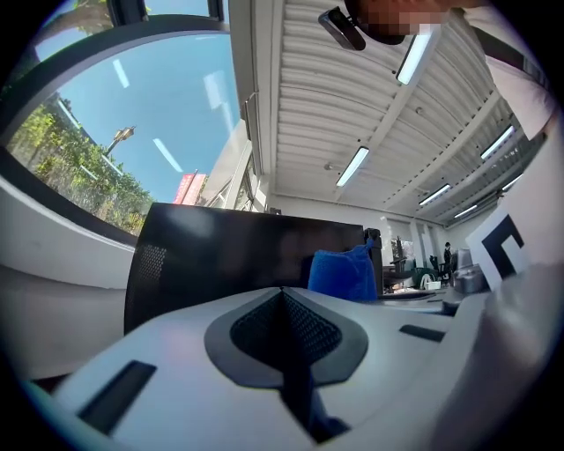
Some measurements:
Measured in 3D, the distance from the point at (x=295, y=193) to the point at (x=387, y=181) is 2.71 m.
Measured in 3D, the distance from the point at (x=314, y=251) to the point at (x=341, y=213) is 4.33 m.
Measured in 3D, the distance from the point at (x=324, y=136) to the point at (x=354, y=282) is 2.92 m.
Weighing the point at (x=324, y=136) against the point at (x=341, y=213) for camera distance, the nearer is the point at (x=324, y=136).
The depth of the point at (x=387, y=181) is 3.06 m.
The camera depth at the point at (x=314, y=251) is 0.16 m.
Between the point at (x=295, y=193) and the point at (x=233, y=174), the one lying at greater depth is the point at (x=295, y=193).
